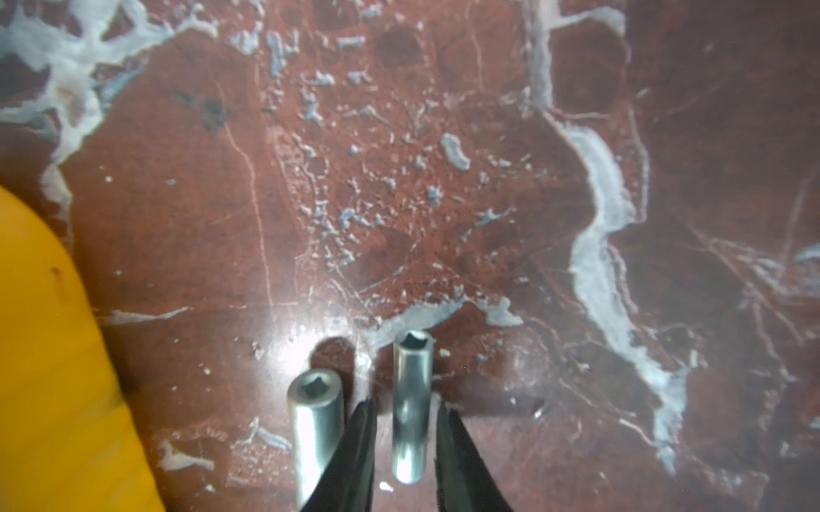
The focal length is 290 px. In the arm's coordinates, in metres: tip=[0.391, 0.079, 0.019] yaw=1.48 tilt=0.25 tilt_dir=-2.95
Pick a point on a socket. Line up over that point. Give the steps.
Socket: pixel (412, 408)
Going straight down, the gripper lands at: (405, 416)
Offset right in the image: about 0.003 m
Offset up in the image: about 0.007 m
Image right, in the arm's axes = (cos(yaw), sin(yaw)) = (cos(1.48), sin(1.48)) = (0.091, 0.996)
Image up, in the arm's axes = (-sin(yaw), cos(yaw)) = (-0.996, 0.091)
Move = offset right * image right + offset up * image up = 0.003 * (0.091, 0.996) + 0.007 * (-0.996, 0.091) = (-0.007, 0.004) m
Target = tip + move = (0.391, 0.079) + (-0.007, 0.004) = (0.384, 0.083) m
Length of the move = sqrt((-0.007)^2 + 0.004^2) = 0.008 m
Already lined up (within 0.02 m)? 0.008 < 0.02, so yes
